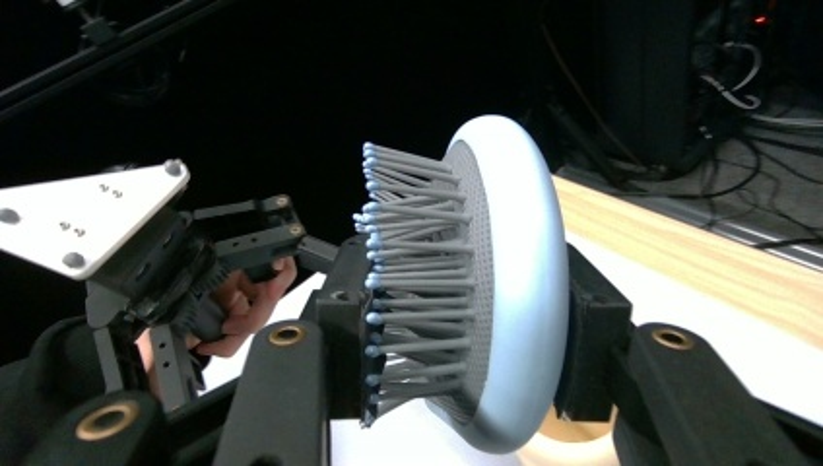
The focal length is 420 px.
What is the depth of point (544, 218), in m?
0.074
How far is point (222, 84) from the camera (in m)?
0.995
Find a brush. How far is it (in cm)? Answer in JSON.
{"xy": [459, 218], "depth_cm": 8.6}
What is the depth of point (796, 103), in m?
1.483
